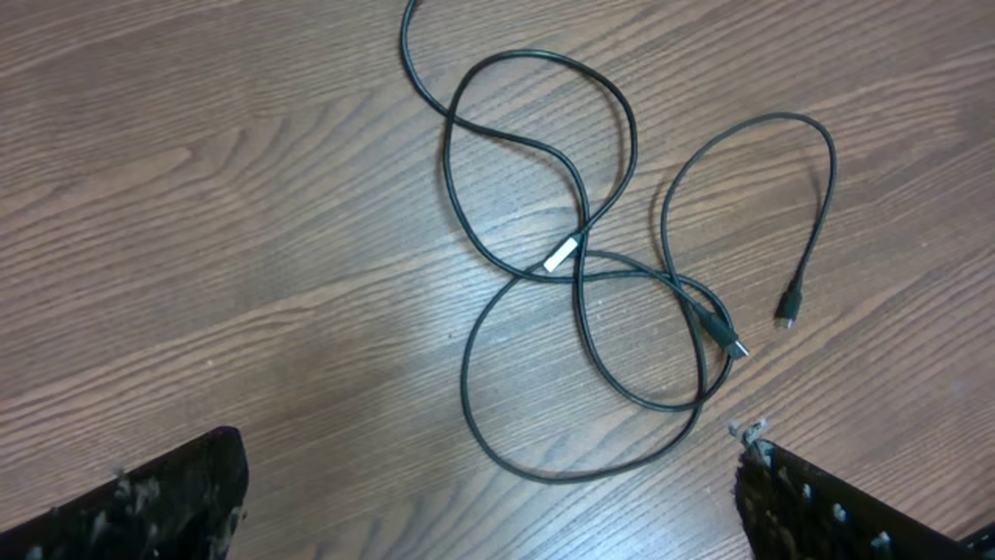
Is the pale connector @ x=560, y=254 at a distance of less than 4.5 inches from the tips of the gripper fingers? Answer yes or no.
no
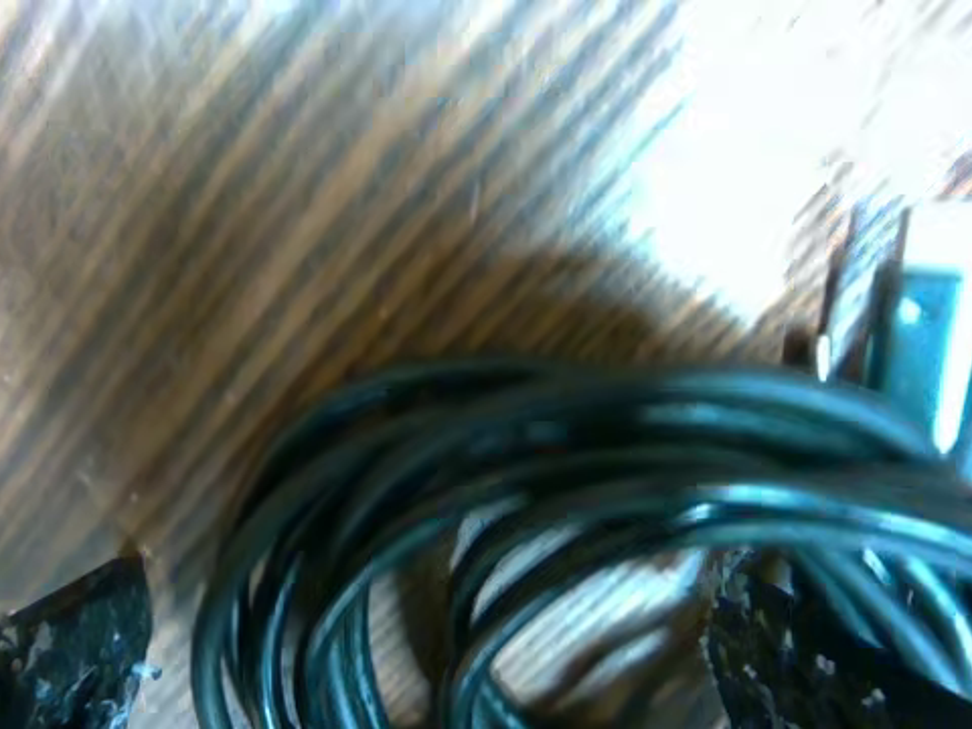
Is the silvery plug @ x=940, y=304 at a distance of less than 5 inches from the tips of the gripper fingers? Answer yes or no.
yes
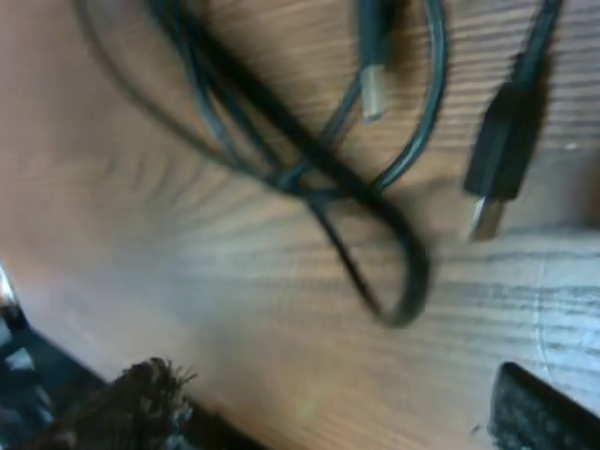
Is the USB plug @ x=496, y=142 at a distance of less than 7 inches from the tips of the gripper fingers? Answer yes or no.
yes
